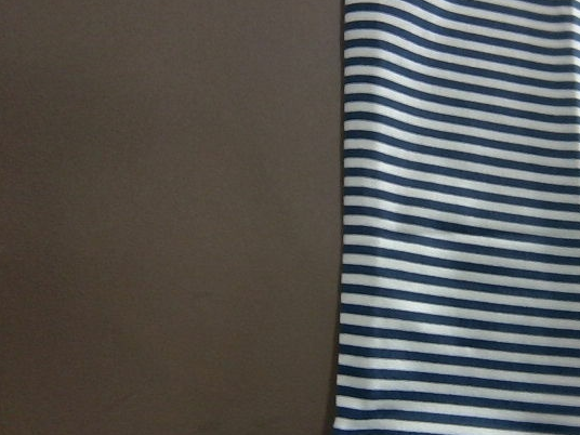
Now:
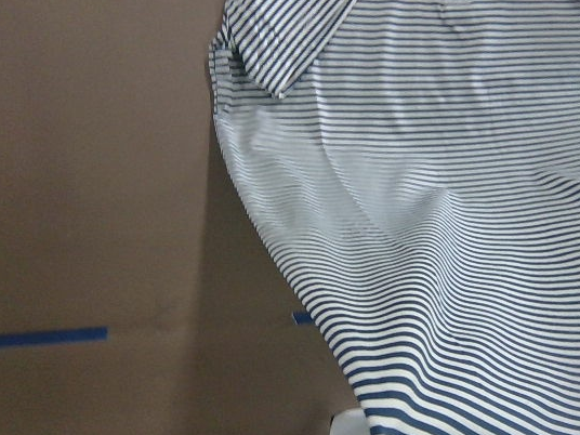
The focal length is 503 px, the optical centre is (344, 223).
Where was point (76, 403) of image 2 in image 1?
out of view
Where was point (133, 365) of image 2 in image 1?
out of view
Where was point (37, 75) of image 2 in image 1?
out of view
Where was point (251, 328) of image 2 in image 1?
out of view
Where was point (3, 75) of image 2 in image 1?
out of view
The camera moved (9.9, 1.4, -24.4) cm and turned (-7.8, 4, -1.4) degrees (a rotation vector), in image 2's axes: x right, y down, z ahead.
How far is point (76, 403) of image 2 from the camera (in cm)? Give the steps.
In image 1: out of view, so can't triangulate
Estimated depth ≈ 38.9 cm
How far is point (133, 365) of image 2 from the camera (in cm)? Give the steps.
In image 1: out of view, so can't triangulate
Estimated depth ≈ 39.6 cm
